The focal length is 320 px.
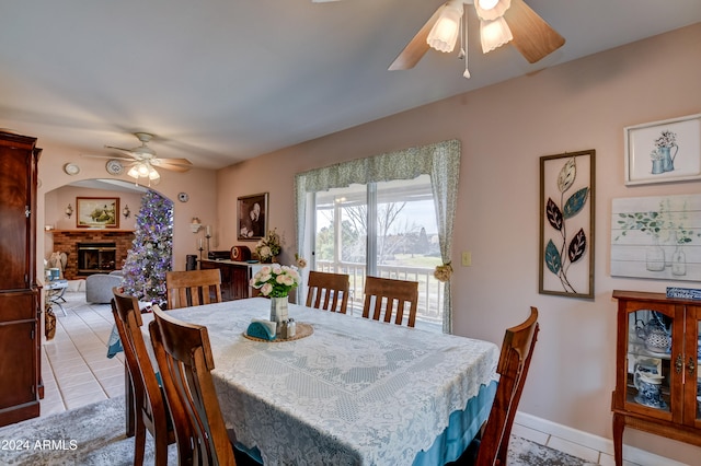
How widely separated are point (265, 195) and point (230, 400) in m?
3.78

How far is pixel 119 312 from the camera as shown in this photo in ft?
5.08

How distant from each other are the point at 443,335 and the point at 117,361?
12.1ft

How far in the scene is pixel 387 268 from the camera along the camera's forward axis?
11.7 feet

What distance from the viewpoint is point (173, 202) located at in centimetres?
534

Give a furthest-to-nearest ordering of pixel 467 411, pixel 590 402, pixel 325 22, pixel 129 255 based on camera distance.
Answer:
pixel 129 255, pixel 590 402, pixel 325 22, pixel 467 411

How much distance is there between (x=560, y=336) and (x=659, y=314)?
1.99ft

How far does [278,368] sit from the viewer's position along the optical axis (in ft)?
4.53

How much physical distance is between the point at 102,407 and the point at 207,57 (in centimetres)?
284

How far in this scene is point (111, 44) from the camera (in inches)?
79.7

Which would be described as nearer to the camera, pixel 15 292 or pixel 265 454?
pixel 265 454

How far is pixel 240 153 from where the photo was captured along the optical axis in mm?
4750

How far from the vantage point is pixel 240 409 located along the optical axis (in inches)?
46.8

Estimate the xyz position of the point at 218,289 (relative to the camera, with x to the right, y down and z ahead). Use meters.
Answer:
(-1.14, 0.49, 2.81)

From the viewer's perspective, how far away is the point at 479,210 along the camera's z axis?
265 centimetres

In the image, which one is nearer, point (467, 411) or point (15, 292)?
point (467, 411)

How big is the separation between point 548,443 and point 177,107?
158 inches

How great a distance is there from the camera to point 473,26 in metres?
1.84

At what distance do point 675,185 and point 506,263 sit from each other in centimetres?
106

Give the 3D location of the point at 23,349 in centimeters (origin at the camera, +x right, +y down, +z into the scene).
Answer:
(-248, 88, 246)

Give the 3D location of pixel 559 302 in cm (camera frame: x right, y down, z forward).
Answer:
(146, 49, 228)

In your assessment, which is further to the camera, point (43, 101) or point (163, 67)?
point (43, 101)

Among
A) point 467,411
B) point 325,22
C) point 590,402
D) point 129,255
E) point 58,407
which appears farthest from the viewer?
point 129,255
